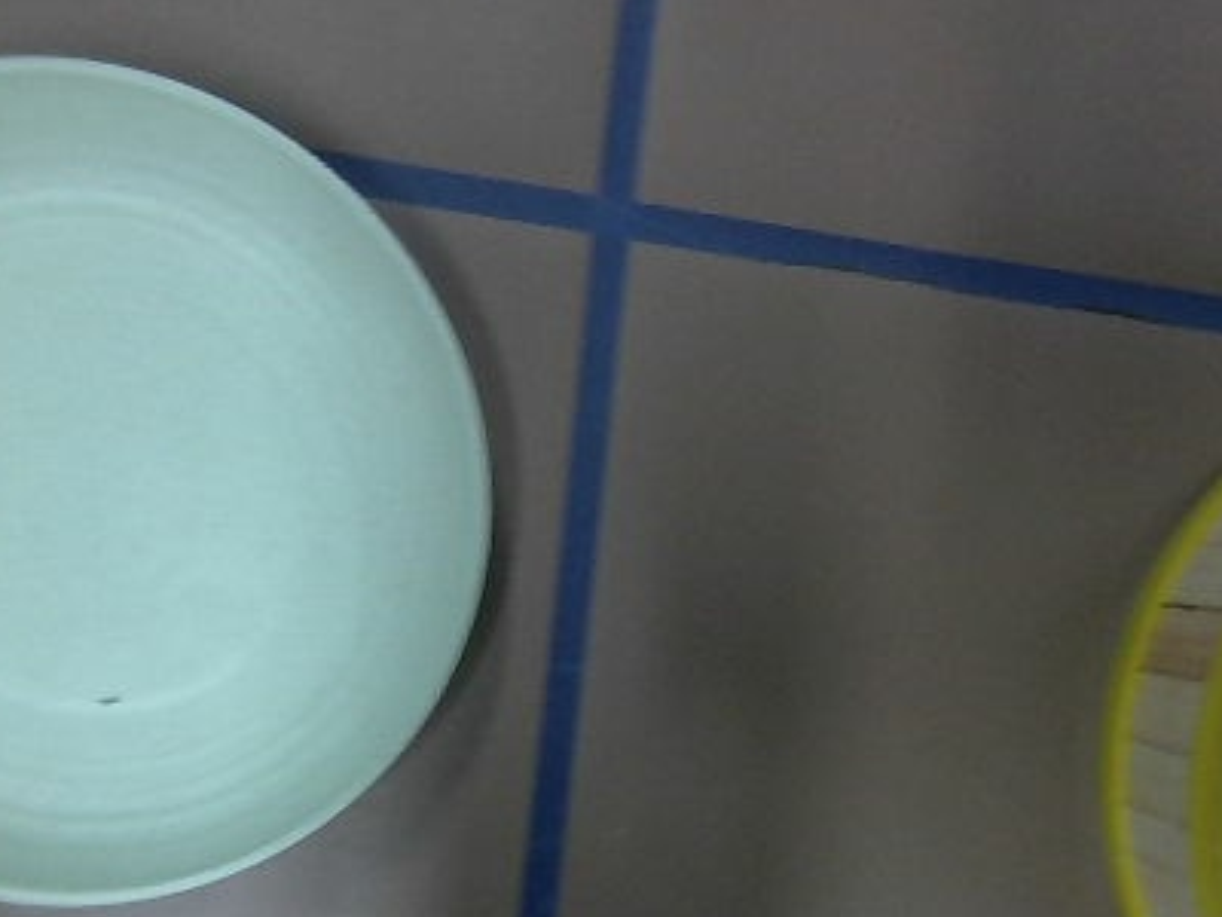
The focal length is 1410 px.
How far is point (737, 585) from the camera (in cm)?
38.0
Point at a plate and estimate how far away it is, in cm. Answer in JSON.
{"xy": [77, 456], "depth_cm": 35.7}
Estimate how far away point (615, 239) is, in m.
0.369
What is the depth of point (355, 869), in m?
0.376
